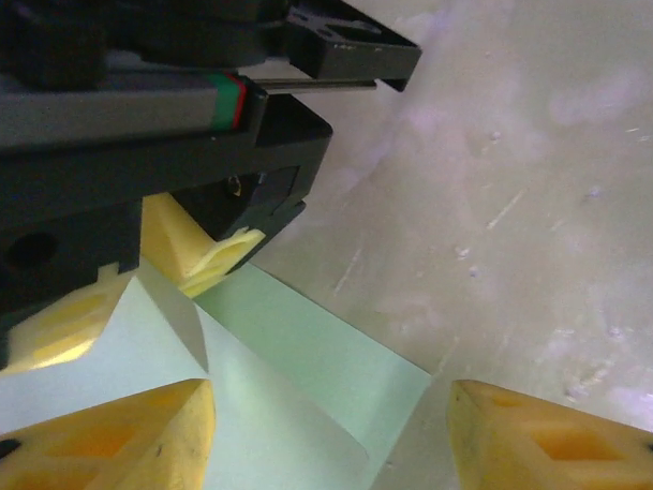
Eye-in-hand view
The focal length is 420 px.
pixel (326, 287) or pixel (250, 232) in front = pixel (250, 232)
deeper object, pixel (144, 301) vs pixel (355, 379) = pixel (144, 301)
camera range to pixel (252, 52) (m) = 0.062
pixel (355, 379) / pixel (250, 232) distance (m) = 0.057
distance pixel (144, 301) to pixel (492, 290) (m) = 0.117
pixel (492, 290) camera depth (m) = 0.119
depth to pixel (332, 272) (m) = 0.134
